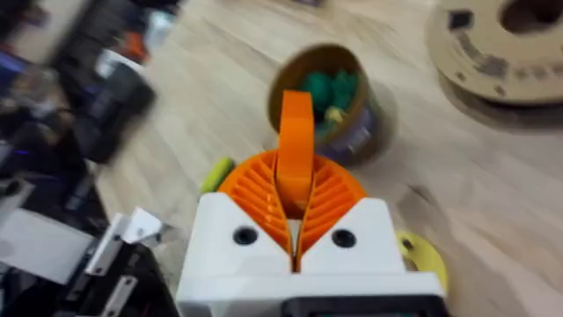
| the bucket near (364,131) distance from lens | 40 centimetres |
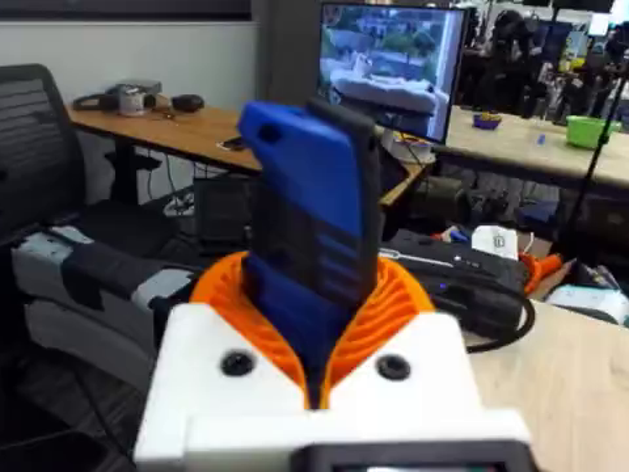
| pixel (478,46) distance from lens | 372 centimetres |
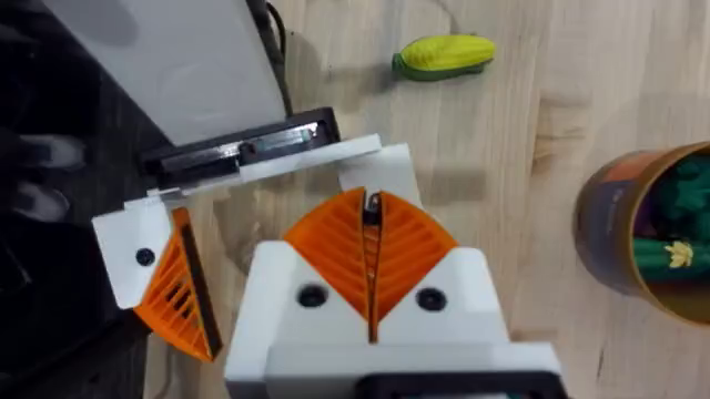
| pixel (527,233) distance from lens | 39 centimetres |
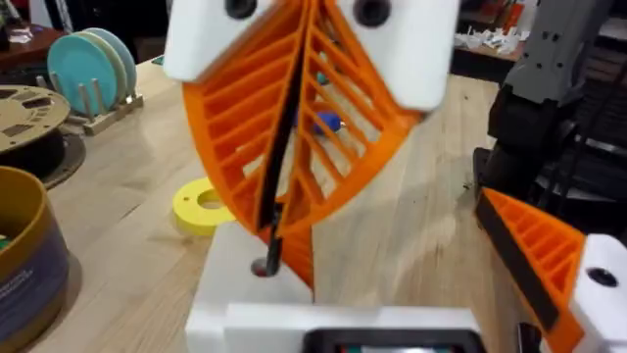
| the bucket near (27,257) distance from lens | 24 centimetres |
